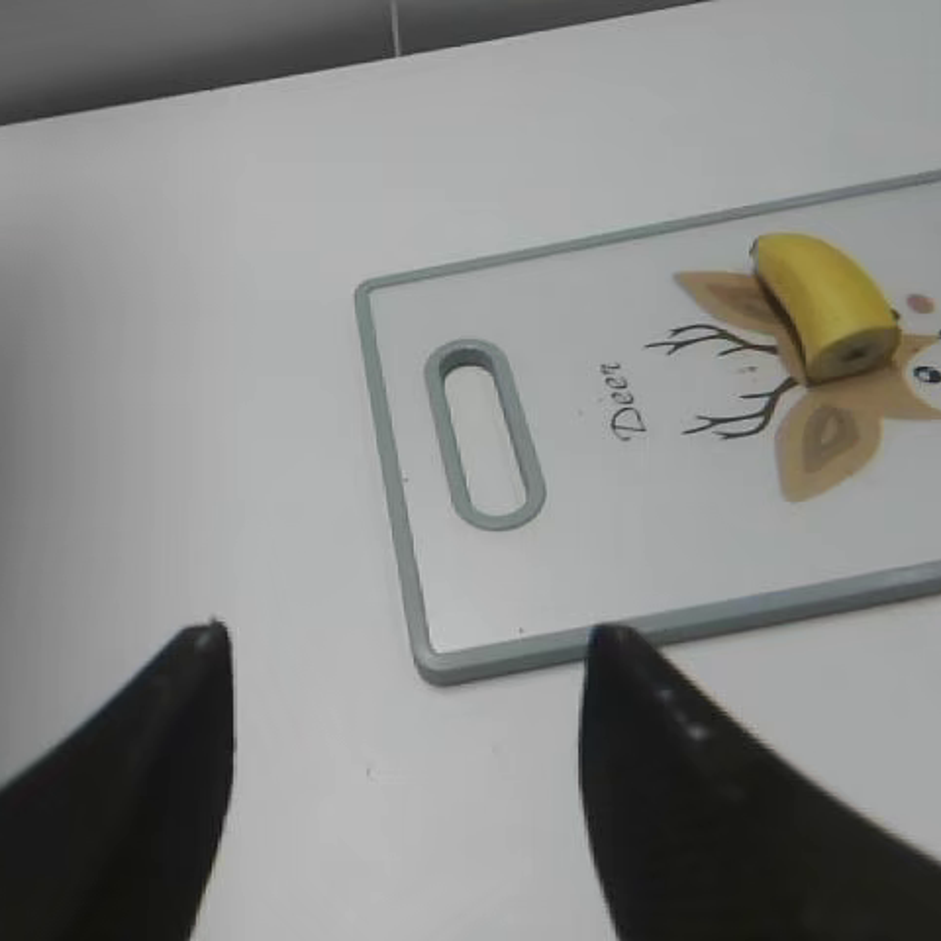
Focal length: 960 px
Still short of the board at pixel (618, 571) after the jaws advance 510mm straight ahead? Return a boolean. false
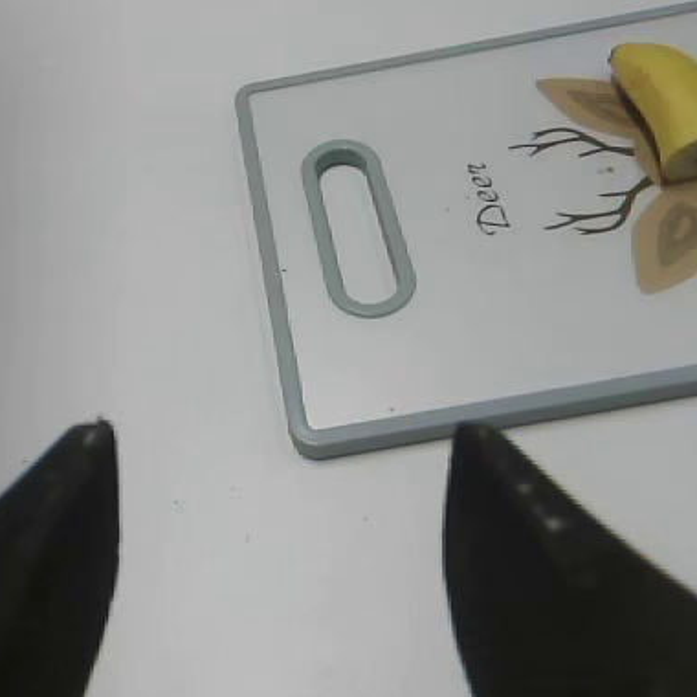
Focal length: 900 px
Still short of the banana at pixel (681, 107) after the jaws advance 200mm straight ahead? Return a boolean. true
